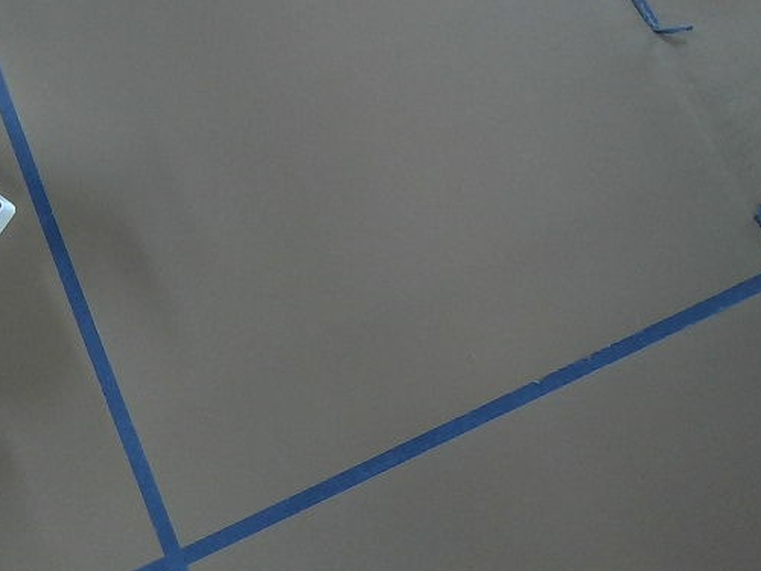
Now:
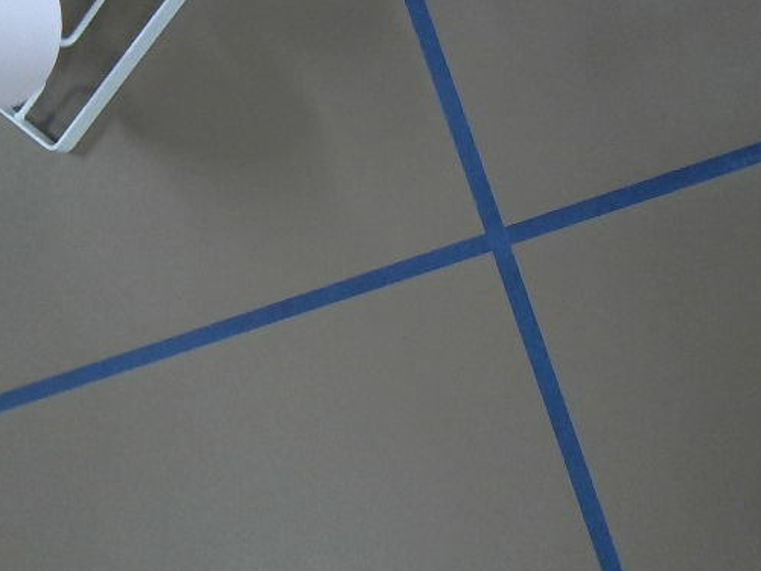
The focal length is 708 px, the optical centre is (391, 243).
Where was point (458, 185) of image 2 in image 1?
[140, 513]
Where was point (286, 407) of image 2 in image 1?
out of view
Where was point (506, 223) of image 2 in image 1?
[182, 544]
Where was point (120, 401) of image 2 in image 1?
out of view
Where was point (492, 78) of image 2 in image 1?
[164, 415]
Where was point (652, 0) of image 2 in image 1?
[291, 340]
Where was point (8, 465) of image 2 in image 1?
out of view
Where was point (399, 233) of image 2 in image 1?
[90, 563]
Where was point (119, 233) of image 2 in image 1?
out of view
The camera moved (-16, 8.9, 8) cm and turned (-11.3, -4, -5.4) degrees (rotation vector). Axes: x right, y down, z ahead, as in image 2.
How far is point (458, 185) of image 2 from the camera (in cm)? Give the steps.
Same point in image 1: (140, 513)
Lens distortion: small
With the camera's turn undone = (140, 513) rotated by (11.3, 4, 5.4) degrees = (189, 338)
Shift in x = 189 − 458 = -269 px
Pixels from centre = 189 − 391 = -202 px
Depth = (focal length × move right − pixels from centre × move ahead) / shift = (708 × (-16) − (-202) × 8) / (-269) = (-11328 − (-1616)) / (-269) = -9712 / (-269) = 36.1 cm
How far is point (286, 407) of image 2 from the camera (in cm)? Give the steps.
Same point in image 1: out of view, so can't triangulate
Depth ≈ 37.2 cm
